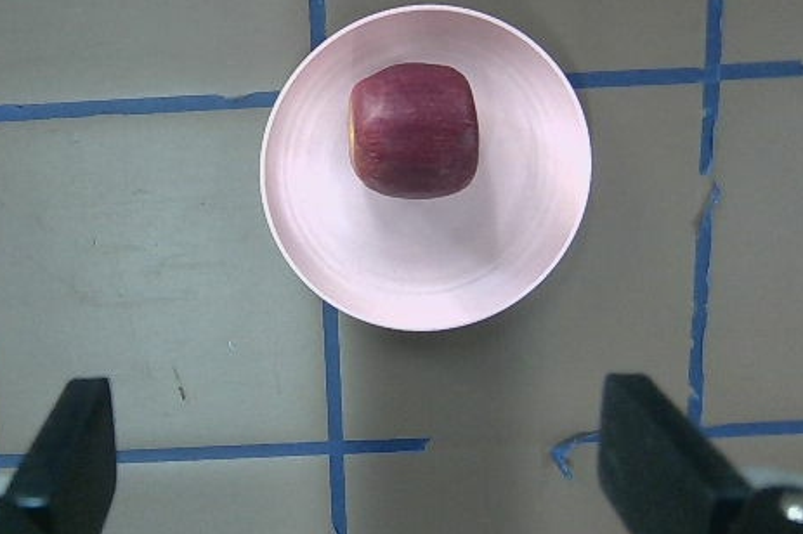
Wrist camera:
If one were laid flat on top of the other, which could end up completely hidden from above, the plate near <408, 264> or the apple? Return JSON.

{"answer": "the apple"}

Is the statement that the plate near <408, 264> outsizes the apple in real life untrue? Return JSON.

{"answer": "no"}

